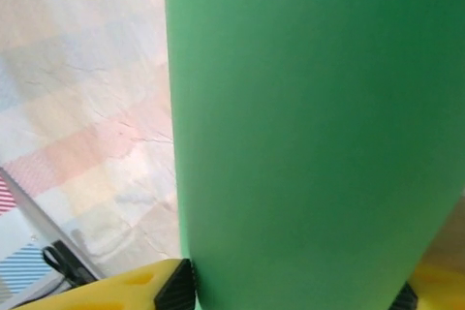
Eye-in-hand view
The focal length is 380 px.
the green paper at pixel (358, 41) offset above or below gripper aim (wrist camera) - 0.062 m up
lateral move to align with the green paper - 0.008 m to the right
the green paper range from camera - 0.045 m
